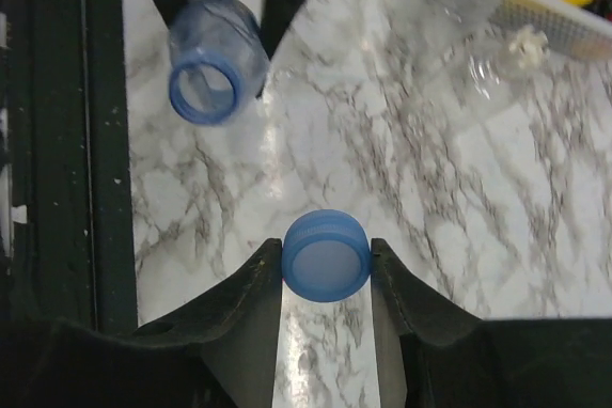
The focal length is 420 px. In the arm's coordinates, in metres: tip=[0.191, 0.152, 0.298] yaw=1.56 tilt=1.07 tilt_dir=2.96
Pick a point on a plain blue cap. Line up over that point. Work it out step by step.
Plain blue cap: pixel (326, 250)
Going straight down, the gripper lands at: (327, 249)
Gap right in the picture ≈ -0.003 m
Gap up in the picture ≈ -0.001 m
Picture right, in the arm's axes = (cos(yaw), sin(yaw)) = (cos(1.56), sin(1.56)) = (0.011, 1.000)
Picture up, in the arm's axes = (-sin(yaw), cos(yaw)) = (-1.000, 0.011)
Move = gap right × picture right + gap up × picture up = -0.003 × (0.011, 1.000) + (-0.001) × (-1.000, 0.011) = (0.001, -0.003) m
New position = tip + move = (0.191, 0.152) + (0.001, -0.003) = (0.192, 0.149) m
Length of the move = √(0.001² + (-0.003)²) = 0.003 m
Lined up before moving (within 0.02 m)? 0.003 < 0.02, so yes
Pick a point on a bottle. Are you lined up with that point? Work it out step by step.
Bottle: pixel (219, 59)
Going straight down, the gripper lands at: (327, 249)
Gap right in the picture ≈ -0.040 m
Gap up in the picture ≈ 0.081 m
Picture right, in the arm's axes = (cos(yaw), sin(yaw)) = (cos(1.56), sin(1.56)) = (0.011, 1.000)
Picture up, in the arm's axes = (-sin(yaw), cos(yaw)) = (-1.000, 0.011)
Move = gap right × picture right + gap up × picture up = -0.040 × (0.011, 1.000) + 0.081 × (-1.000, 0.011) = (-0.081, -0.039) m
New position = tip + move = (0.191, 0.152) + (-0.081, -0.039) = (0.110, 0.113) m
Length of the move = √((-0.081)² + (-0.039)²) = 0.090 m
Lined up (within 0.02 m)? 0.090 ≥ 0.02, so no
